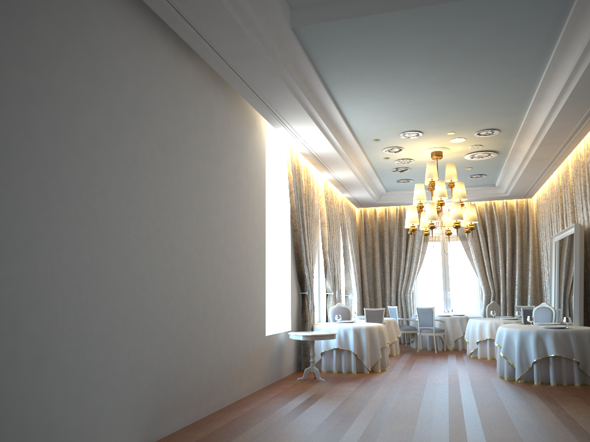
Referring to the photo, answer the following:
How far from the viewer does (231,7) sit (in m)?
4.87

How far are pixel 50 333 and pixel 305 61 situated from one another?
432cm

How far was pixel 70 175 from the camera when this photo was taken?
13.0 feet

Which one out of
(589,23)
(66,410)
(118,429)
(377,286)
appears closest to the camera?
(66,410)

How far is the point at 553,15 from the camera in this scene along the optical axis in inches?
214

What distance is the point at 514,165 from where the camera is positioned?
37.4 feet

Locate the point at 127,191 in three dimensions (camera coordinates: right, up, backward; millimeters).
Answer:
(-1528, 266, -4663)

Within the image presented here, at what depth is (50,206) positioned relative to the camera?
374 cm

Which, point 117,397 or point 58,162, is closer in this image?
point 58,162

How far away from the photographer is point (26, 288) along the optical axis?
137 inches

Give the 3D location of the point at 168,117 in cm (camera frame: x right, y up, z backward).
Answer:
(-135, 111, -544)

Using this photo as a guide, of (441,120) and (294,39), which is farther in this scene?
(441,120)

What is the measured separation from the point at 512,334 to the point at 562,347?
75 cm

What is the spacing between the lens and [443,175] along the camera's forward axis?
12633 mm

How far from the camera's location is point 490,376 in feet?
28.5

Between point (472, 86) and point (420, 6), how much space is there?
2.36m

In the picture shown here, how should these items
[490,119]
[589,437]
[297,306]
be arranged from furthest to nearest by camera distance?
[297,306] > [490,119] > [589,437]

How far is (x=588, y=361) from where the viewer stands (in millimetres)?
7842

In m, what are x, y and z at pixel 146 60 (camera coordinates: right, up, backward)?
(-1.48, 1.60, -5.08)

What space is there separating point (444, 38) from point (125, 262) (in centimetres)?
431

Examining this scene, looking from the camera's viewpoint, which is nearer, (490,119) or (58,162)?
(58,162)

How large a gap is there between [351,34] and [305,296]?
5.40 metres

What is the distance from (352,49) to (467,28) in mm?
1323
